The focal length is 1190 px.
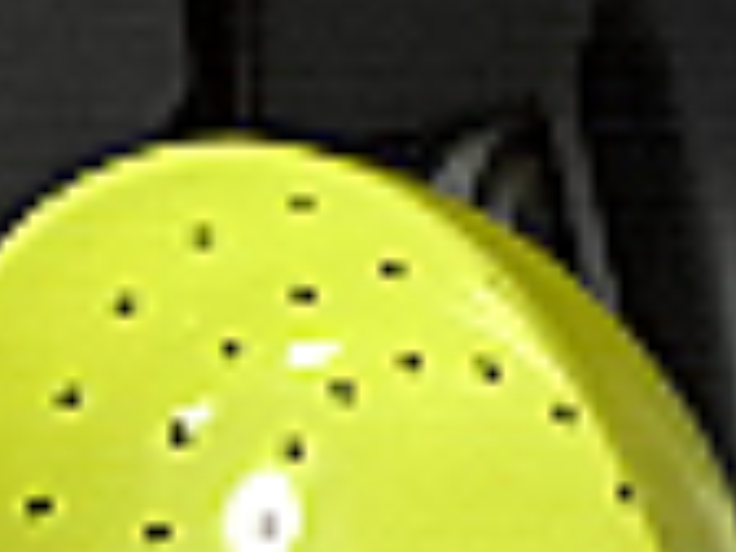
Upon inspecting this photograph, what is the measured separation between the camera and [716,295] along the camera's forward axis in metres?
0.40

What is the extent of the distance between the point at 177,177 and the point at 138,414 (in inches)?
1.69

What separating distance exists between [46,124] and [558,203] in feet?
0.99

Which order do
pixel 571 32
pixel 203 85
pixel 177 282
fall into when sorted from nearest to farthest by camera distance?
1. pixel 177 282
2. pixel 571 32
3. pixel 203 85

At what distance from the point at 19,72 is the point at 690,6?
34.4 centimetres

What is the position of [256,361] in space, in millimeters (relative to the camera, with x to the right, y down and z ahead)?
(-15, 12, 183)

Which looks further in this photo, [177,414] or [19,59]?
[19,59]

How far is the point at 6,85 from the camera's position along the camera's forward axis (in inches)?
24.39

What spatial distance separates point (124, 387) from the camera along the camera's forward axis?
18.5 centimetres

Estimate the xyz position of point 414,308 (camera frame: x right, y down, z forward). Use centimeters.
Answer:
(0.7, 0.5, 17.1)

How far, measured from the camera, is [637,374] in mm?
145

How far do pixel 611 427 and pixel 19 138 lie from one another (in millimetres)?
522

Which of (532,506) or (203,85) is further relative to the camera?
(203,85)

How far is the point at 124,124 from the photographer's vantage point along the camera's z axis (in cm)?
57.3

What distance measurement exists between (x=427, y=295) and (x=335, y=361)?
0.065ft

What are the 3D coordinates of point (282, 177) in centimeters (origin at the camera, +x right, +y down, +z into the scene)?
(-1.0, -1.3, 15.8)

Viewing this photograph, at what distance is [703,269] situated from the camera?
1.320 ft

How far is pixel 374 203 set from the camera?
154mm

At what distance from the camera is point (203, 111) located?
55.3cm

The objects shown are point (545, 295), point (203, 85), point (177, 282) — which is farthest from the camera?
point (203, 85)

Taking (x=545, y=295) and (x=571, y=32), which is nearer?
(x=545, y=295)

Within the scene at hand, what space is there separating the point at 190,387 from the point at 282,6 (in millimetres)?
403

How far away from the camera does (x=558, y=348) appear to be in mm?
142
